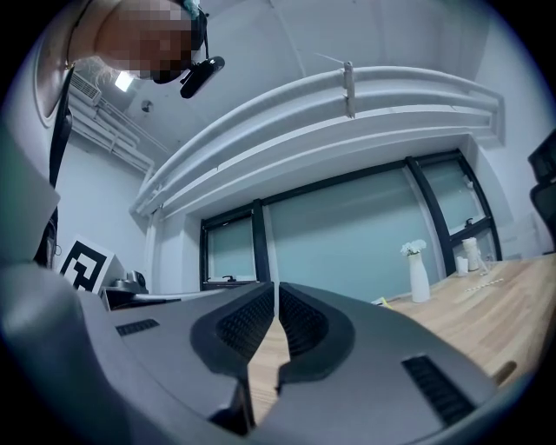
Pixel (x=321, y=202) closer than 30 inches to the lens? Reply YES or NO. NO
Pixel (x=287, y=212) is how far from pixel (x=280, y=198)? Looks like 0.163 metres.
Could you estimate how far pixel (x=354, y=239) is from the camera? 0.979 metres, roughly.
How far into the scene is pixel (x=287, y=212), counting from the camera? Roughly 1.275 metres.
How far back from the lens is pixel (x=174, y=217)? Looks like 1.515 metres.
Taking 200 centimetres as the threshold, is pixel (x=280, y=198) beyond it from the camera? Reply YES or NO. NO
